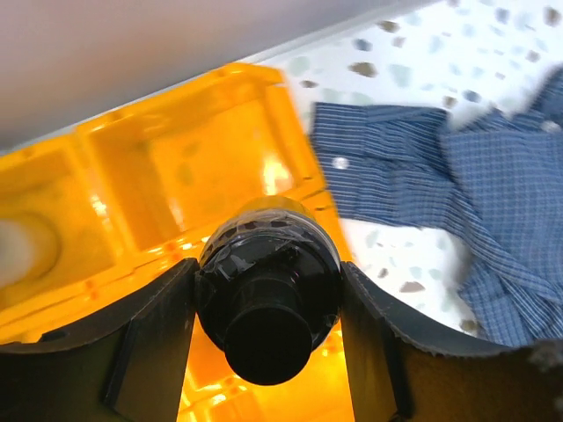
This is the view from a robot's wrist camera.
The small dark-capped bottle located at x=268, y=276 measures 6.0 cm across.
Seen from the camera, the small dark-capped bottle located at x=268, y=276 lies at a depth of 11.6 cm.
